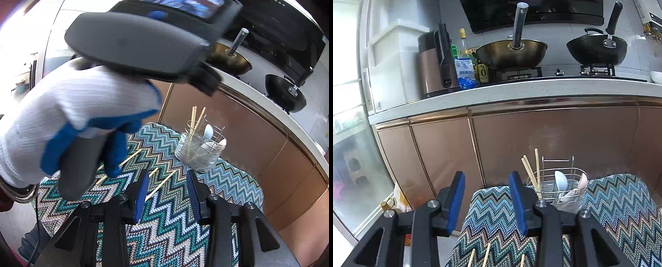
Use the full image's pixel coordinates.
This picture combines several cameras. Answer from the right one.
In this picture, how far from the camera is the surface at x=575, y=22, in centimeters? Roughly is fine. 68 cm
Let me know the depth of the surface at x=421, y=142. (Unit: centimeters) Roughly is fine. 53 cm
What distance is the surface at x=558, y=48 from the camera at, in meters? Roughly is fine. 0.80 m
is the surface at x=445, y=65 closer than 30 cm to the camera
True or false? False
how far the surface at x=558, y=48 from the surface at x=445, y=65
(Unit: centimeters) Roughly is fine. 74 cm
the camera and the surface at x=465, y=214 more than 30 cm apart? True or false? True
